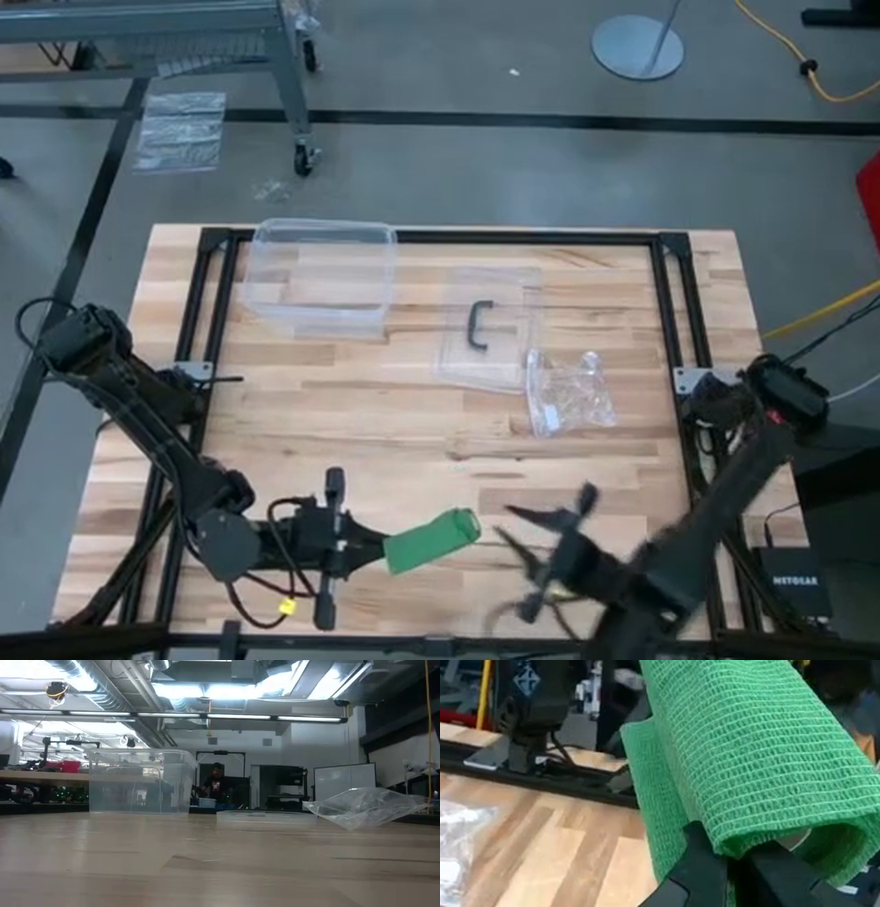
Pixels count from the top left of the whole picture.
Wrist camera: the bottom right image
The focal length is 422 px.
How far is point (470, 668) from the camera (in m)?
2.774
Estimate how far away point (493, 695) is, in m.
1.070
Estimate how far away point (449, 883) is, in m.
0.422
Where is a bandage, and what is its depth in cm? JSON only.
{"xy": [757, 741], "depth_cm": 10.3}
